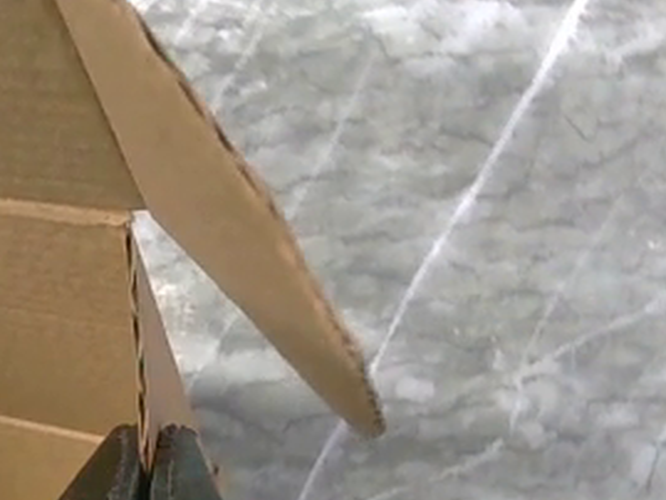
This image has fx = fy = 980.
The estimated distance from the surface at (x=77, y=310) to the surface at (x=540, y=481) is 0.157 metres.
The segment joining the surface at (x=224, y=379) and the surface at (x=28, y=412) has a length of 0.078 metres.
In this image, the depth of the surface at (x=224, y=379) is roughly 0.264 metres.
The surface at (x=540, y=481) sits 0.261 metres from the camera.
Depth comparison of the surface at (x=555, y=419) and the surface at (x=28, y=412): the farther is the surface at (x=555, y=419).
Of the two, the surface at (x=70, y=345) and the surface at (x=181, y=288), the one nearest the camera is the surface at (x=70, y=345).
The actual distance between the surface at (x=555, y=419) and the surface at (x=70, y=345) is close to 0.150 metres.
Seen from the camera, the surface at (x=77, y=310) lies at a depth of 0.146 metres.
